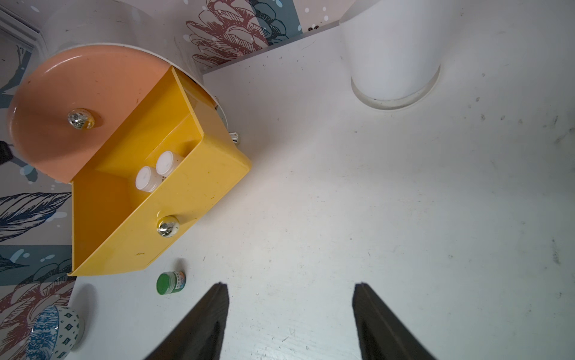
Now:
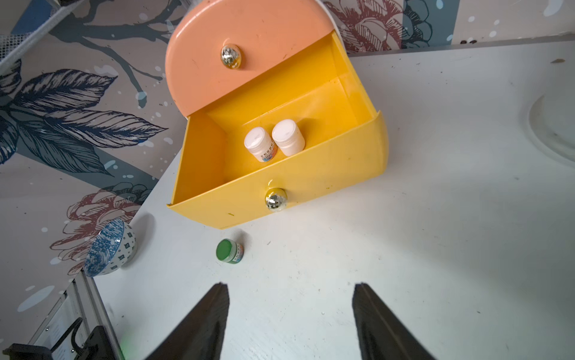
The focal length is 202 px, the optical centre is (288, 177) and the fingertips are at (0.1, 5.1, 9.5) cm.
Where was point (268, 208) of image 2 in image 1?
[164, 236]
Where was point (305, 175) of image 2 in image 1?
[180, 197]
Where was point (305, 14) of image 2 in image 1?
[134, 64]
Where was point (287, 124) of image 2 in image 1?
[166, 156]
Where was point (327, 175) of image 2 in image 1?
[202, 190]
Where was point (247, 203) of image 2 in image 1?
[148, 239]
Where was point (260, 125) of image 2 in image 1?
[147, 163]
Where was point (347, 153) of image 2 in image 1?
[203, 169]
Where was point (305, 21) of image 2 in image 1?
[138, 68]
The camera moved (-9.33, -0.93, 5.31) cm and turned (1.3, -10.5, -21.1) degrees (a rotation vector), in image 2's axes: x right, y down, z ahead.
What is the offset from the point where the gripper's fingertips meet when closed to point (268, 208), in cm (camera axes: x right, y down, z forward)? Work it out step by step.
In image 1: (164, 236)
Lens distortion: small
Without the rotation = (164, 236) rotated by (-1.3, 10.5, 21.1) degrees = (197, 197)
Parallax in x = 197 - 268 = -71 px
Pixels from centre = 197 - 288 = -91 px
Depth = (focal length * move right - pixels from centre * move ahead) / parallax = (202 * (-9.33) - (-91) * 5.31) / (-71) = (-1884.66 - (-483.21)) / (-71) = -1401.45 / (-71) = 19.7 cm
Right of the camera ≈ -1.9 cm
Down from the camera ≈ 2.8 cm
From the fingertips = (right, down, depth) - fingertips = (-1.9, 2.8, 19.7) - (0.1, 5.1, 9.5) = (-2.0, -2.3, 10.2) cm
If I closed now, would that point be between the fingertips? no
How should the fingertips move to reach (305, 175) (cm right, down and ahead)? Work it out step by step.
In image 1: (180, 197)
Lens distortion: small
Without the rotation = (180, 197) rotated by (-1.3, 10.5, 21.1) degrees = (222, 169)
Parallax in x = 222 - 305 = -83 px
Pixels from centre = 222 - 288 = -66 px
Depth = (focal length * move right - pixels from centre * move ahead) / parallax = (202 * (-9.33) - (-66) * 5.31) / (-83) = (-1884.66 - (-350.46)) / (-83) = -1534.2 / (-83) = 18.5 cm
Right of the camera = (x - centre x) * depth / focal length = (305 - 288) * 18.5 / 202 = 1.6 cm
Down from the camera = (y - centre y) * depth / focal length = (175 - 177) * 18.5 / 202 = -0.2 cm
From the fingertips = (right, down, depth) - fingertips = (1.6, -0.2, 18.5) - (0.1, 5.1, 9.5) = (1.5, -5.3, 9.0) cm
If I closed now, would that point be between the fingertips? no
